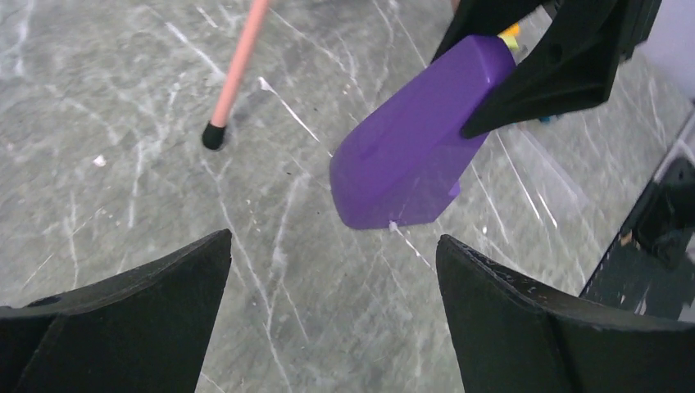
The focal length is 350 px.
Operator: What's the depth to the spot at (106, 230), in cm?
Robot: It's about 30.0 centimeters away.
Operator: What's the depth to the spot at (338, 91), in cm?
Robot: It's about 41.4 centimeters away.
Operator: What's the depth to the spot at (167, 354), in cm?
Robot: It's about 9.8 centimeters away.
Operator: What's the depth to the spot at (101, 269), in cm?
Robot: It's about 29.0 centimeters away.
Operator: What's the depth to the spot at (180, 145), in cm?
Robot: It's about 34.2 centimeters away.
Operator: What's the depth to the spot at (647, 255), in cm?
Robot: It's about 46.0 centimeters away.
Operator: How far into the scene is the spot at (221, 130), counting from the camera, in cm?
Robot: 33.5 centimeters or so.
